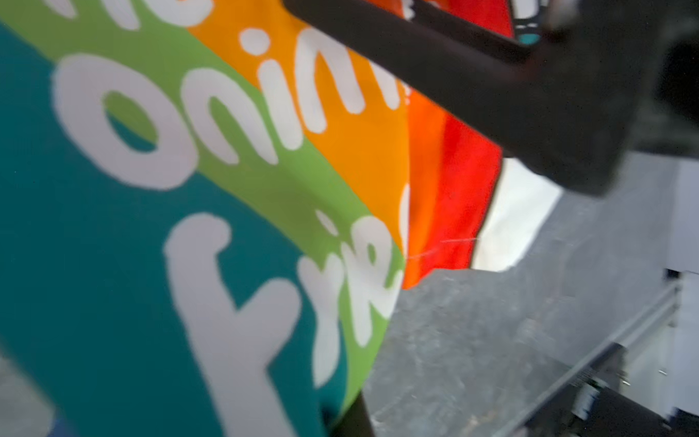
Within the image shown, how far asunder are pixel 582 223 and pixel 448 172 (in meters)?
0.258

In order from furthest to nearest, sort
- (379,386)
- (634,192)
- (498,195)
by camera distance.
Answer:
(634,192) > (379,386) > (498,195)

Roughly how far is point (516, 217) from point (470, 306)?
0.316ft

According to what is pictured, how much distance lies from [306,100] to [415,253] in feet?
0.344

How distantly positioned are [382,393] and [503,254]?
0.114 meters

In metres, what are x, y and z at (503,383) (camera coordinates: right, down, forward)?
(0.131, 0.132, 0.334)

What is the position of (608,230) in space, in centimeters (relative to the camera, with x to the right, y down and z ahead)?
(27.5, 0.9, 40.6)

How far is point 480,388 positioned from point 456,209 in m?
0.190

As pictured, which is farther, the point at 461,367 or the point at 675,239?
the point at 675,239

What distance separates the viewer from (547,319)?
0.360m

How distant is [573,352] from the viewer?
408mm

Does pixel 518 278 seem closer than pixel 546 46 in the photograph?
No

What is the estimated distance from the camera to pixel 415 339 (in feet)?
0.822

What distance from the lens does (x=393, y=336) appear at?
0.779 ft

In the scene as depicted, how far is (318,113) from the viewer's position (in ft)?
0.384

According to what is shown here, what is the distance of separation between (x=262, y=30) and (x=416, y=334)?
0.210 m

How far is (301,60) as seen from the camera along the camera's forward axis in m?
0.110

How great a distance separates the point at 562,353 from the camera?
394 millimetres

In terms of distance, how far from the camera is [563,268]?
35.9cm

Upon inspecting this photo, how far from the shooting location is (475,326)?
291 millimetres

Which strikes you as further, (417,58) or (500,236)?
(500,236)

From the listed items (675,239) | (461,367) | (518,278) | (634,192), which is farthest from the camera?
(675,239)

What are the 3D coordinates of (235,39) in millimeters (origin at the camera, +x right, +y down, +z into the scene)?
(-33, -48, 93)
